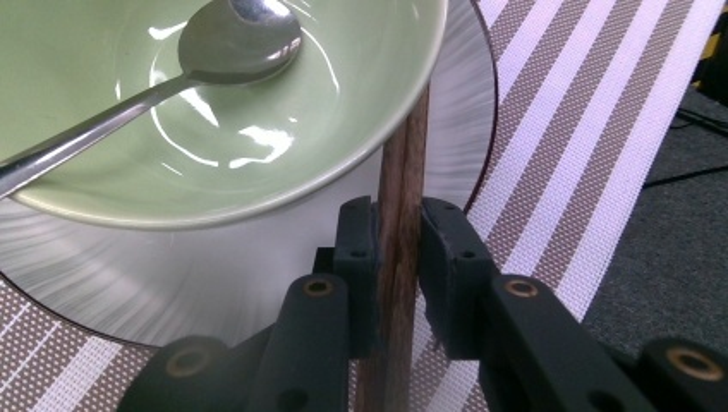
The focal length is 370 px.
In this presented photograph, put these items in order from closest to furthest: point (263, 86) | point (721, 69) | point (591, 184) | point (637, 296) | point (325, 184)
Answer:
point (325, 184) → point (263, 86) → point (591, 184) → point (637, 296) → point (721, 69)

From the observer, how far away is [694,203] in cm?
87.2

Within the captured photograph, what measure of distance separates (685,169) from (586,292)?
102.2 cm

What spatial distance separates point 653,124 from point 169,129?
0.205 m

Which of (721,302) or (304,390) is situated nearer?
(304,390)

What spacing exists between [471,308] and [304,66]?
0.105 meters

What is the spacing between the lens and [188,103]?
13.3cm

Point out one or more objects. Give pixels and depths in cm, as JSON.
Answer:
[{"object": "dark wooden chopstick", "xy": [404, 172], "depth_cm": 9.6}, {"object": "striped placemat", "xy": [557, 172], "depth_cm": 16.0}, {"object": "pale green bowl", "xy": [213, 129], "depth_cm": 13.3}, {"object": "white plate", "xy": [213, 277], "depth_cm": 12.5}, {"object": "metal spoon", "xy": [232, 35], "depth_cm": 12.7}]

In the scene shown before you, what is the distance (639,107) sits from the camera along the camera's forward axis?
17.1 cm

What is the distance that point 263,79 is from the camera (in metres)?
0.128

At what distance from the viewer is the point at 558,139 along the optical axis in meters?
0.163

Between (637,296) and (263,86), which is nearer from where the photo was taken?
(263,86)

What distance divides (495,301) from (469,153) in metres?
0.072

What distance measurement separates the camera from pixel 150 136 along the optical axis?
12.7 cm

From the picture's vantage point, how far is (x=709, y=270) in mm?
840

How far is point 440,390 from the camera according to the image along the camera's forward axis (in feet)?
0.447

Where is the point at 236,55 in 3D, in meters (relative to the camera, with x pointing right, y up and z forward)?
(-0.043, 0.050, 0.125)

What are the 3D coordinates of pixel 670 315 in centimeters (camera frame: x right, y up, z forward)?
(67.6, -24.4, 81.2)
